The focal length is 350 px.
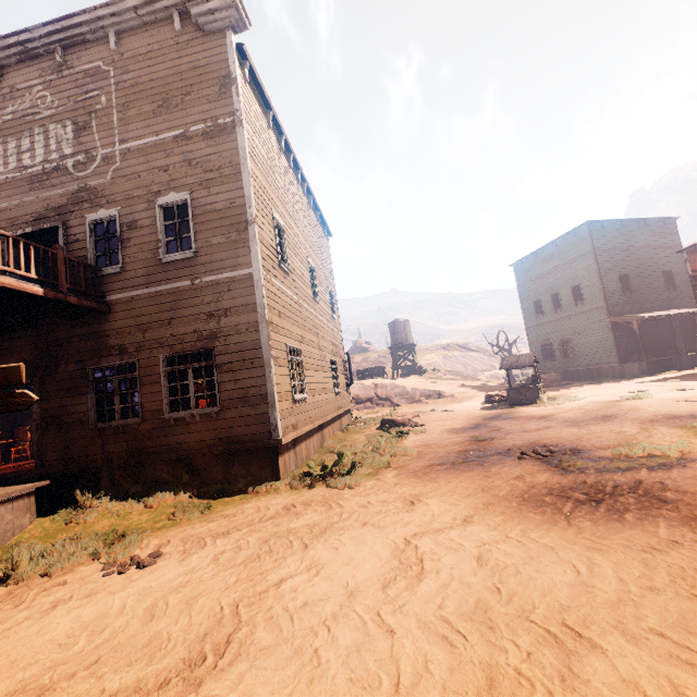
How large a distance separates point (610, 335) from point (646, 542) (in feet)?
83.9

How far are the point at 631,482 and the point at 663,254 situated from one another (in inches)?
1162

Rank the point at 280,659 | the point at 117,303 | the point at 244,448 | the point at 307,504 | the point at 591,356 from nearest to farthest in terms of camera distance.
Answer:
the point at 280,659, the point at 307,504, the point at 244,448, the point at 117,303, the point at 591,356

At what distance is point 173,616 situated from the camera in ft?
11.0

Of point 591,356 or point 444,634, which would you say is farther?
point 591,356

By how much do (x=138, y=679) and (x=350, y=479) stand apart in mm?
4388

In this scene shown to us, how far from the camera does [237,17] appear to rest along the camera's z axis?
900cm

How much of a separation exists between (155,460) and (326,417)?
5.65 meters

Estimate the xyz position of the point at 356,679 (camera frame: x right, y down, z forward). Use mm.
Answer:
(55, 2212, 2332)

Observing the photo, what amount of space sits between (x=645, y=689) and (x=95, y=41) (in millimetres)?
15605

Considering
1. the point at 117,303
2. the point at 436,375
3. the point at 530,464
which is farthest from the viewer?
the point at 436,375

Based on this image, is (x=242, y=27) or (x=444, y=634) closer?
(x=444, y=634)

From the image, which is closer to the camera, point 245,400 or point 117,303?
point 245,400

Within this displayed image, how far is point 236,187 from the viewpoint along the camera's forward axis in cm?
859

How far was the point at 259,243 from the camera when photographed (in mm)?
8641

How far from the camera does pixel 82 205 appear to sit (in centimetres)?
921

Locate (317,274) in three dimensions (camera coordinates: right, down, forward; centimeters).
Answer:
(-139, -330, 1562)

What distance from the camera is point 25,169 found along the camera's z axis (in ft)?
31.5

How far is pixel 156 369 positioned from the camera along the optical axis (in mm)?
8461

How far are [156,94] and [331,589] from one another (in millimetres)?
11844

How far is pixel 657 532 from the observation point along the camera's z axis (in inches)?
141

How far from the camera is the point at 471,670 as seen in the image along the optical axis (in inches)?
89.2

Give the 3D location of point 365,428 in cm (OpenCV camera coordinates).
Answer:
(75, 358, 1559)
